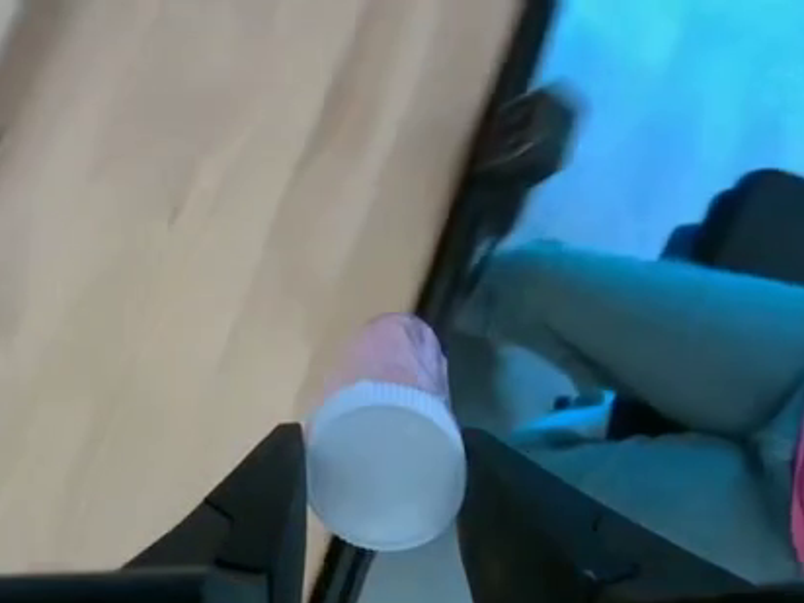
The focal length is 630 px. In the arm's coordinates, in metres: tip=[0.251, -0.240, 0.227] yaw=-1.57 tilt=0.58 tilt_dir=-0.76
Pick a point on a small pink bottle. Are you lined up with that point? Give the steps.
Small pink bottle: pixel (387, 391)
Going straight down, the gripper lands at: (388, 466)
Gap right in the image: about -0.007 m
Gap up in the image: about 0.013 m
Image right, in the arm's axes = (cos(yaw), sin(yaw)) = (cos(-1.57), sin(-1.57)) = (0.001, -1.000)
Image up, in the arm's axes = (-sin(yaw), cos(yaw)) = (1.000, 0.001)
Move = gap right * image right + gap up * image up = -0.007 * (0.001, -1.000) + 0.013 * (1.000, 0.001) = (0.013, 0.007) m
New position = tip + move = (0.251, -0.240) + (0.013, 0.007) = (0.264, -0.233) m
Length of the move = sqrt(0.013^2 + 0.007^2) = 0.015 m
Lined up (within 0.02 m)? 0.015 < 0.02, so yes
